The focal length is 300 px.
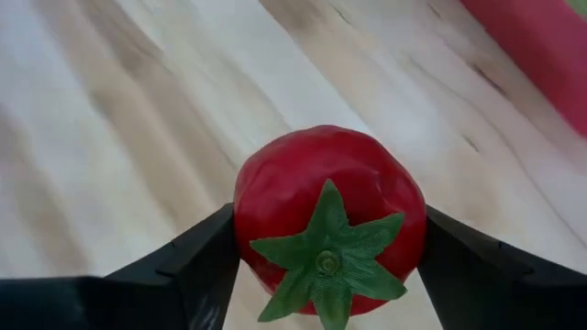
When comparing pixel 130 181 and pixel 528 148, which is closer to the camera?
pixel 528 148

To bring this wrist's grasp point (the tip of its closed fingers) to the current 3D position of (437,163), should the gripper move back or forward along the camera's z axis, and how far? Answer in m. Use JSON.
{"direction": "forward", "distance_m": 0.088}

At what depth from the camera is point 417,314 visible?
19.5cm

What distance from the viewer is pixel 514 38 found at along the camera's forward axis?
173 millimetres

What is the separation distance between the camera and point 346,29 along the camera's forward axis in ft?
0.709

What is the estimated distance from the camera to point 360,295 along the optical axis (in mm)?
85

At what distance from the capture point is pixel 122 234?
25.6cm

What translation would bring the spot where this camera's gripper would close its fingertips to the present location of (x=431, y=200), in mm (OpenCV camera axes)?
(78, 4, 88)

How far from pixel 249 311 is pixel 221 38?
215 millimetres

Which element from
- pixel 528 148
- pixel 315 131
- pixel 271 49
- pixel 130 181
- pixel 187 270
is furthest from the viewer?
pixel 130 181

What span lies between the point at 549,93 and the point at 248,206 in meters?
0.195

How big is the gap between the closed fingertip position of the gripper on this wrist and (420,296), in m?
0.130

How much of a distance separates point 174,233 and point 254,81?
13.9 cm

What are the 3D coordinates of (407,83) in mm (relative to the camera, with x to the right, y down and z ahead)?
(76, -57, 204)

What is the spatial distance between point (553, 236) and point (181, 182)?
0.853 ft

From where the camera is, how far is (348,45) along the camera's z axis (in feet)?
0.706

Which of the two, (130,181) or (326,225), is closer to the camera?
(326,225)

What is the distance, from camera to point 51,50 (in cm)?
28.7

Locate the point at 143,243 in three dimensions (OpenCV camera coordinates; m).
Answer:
(-0.129, 0.065, 0.251)

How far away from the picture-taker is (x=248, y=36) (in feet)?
0.772

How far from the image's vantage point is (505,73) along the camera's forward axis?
18.9 cm

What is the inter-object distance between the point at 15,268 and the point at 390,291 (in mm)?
366

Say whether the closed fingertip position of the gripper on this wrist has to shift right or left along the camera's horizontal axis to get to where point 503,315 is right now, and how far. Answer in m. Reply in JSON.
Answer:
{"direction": "right", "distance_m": 0.033}

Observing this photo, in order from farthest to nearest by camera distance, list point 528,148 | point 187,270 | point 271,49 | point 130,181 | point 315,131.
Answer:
point 130,181
point 271,49
point 528,148
point 315,131
point 187,270

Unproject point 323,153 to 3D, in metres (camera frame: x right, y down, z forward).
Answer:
(0.008, -0.004, 0.087)

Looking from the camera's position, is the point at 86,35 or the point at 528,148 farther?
the point at 86,35

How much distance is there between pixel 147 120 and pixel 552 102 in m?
0.294
